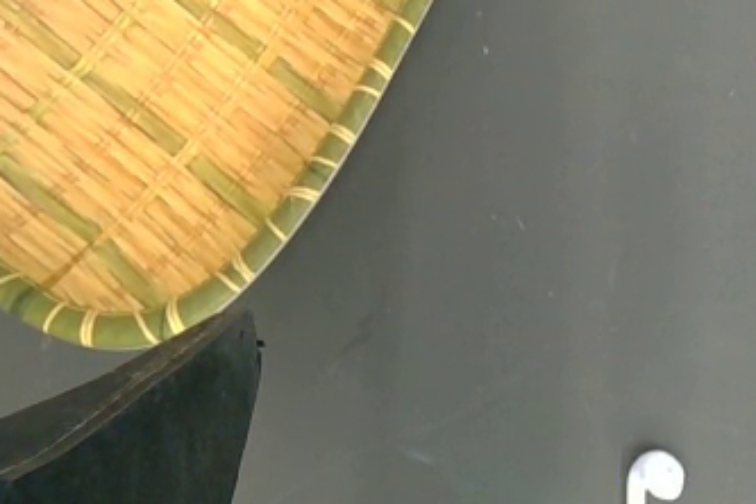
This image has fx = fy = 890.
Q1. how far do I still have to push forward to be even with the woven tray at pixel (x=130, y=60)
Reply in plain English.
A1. Projected onto the approach axis, the distance from the fingertips to the woven tray at pixel (x=130, y=60) comes to 17.5 centimetres.

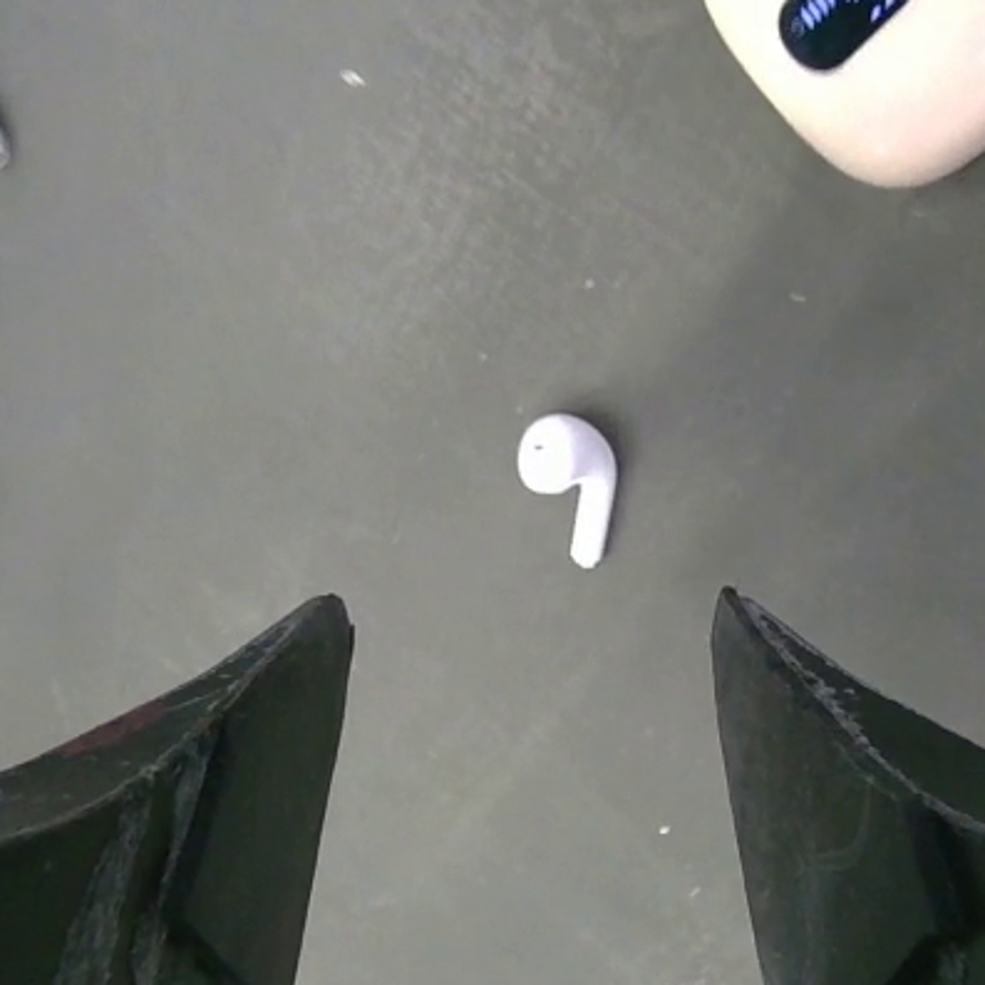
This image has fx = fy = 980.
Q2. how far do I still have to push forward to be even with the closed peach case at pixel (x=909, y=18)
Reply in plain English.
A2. Projected onto the approach axis, the distance from the fingertips to the closed peach case at pixel (x=909, y=18) comes to 4.8 centimetres.

